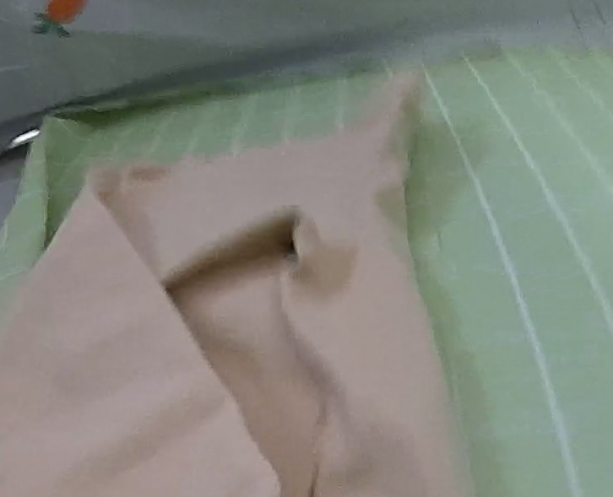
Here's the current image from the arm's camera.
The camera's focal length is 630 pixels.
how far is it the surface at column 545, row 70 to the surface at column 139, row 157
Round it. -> 33 cm
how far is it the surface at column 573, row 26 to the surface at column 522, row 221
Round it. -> 30 cm
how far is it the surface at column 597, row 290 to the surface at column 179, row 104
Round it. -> 40 cm
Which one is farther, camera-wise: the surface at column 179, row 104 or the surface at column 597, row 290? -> the surface at column 179, row 104
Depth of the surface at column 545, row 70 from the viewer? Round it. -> 47 cm
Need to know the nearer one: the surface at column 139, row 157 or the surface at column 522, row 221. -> the surface at column 522, row 221
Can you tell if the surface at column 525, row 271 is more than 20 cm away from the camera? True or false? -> true
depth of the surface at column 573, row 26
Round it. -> 51 cm
